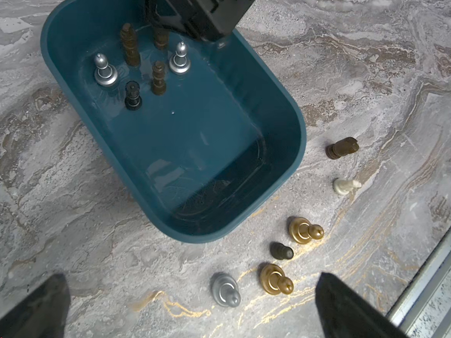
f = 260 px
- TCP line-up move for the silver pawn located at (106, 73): 0.09 m left, then 0.03 m up
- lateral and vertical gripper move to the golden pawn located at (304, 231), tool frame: 0.11 m right, then 0.10 m down
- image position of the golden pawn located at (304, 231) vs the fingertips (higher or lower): higher
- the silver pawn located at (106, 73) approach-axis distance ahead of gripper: 0.22 m
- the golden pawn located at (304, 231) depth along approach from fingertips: 0.13 m
